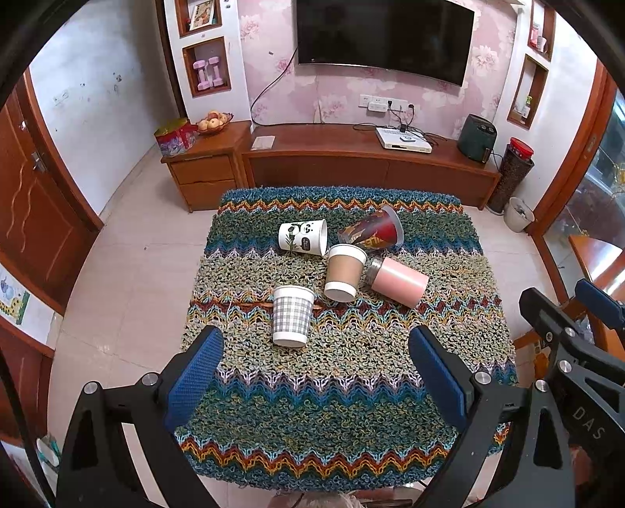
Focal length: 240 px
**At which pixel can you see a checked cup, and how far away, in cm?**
(292, 321), 34.6 centimeters

